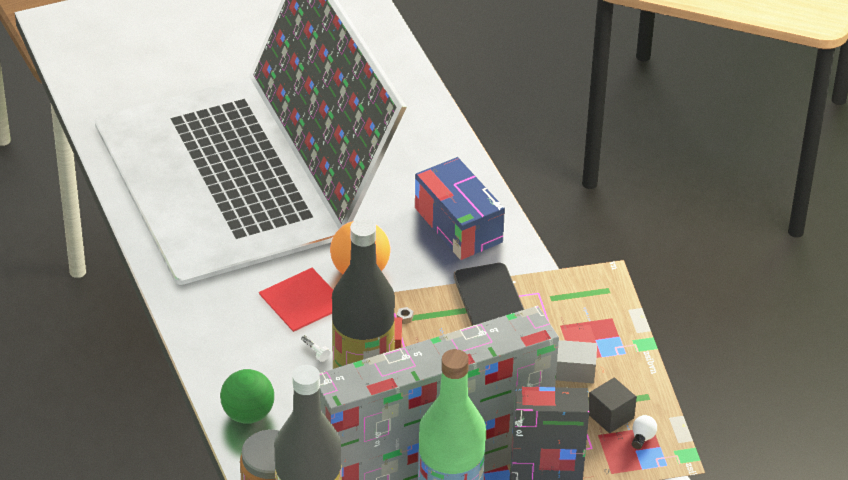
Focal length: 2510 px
please estimate depth for the box at (x=459, y=208)
Measure in meters. 3.31 meters
Of the bottle at (x=452, y=428) and the spot at (x=161, y=283), which one is farther from the camera? The spot at (x=161, y=283)
Depth reading at the ball at (x=247, y=396) in meters? 3.07 meters
Looking at this photo, what's the depth of the cube at (x=612, y=405) in meters? 3.09 meters
Kindly provide the distance between the cube at (x=612, y=405) and the bottle at (x=452, y=428). Measure in meters. 0.33 meters
